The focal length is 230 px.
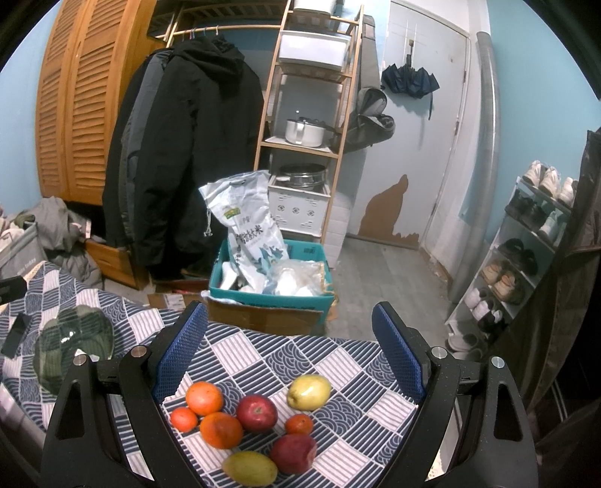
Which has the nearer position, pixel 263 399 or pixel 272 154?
pixel 263 399

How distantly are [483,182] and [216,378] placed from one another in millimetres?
1596

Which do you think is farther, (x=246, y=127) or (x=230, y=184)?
(x=246, y=127)

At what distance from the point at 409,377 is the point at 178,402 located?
408 mm

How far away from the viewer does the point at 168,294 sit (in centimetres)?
78.3

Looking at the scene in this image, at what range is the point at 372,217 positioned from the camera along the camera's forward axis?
5.575 feet

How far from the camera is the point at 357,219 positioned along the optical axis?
1.72 m

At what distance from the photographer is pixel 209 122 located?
59.8cm

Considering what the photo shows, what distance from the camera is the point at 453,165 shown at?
137.9cm

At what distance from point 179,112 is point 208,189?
0.26m

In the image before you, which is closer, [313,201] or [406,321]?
[313,201]

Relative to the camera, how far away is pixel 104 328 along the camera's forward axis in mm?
369

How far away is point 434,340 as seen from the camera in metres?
0.95

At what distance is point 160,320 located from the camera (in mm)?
429

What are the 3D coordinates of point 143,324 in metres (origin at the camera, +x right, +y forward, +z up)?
(-0.320, 0.407, -0.178)

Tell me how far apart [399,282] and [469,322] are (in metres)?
0.54

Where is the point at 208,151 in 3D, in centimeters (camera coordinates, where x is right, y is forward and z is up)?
(-24.4, 61.9, 27.0)
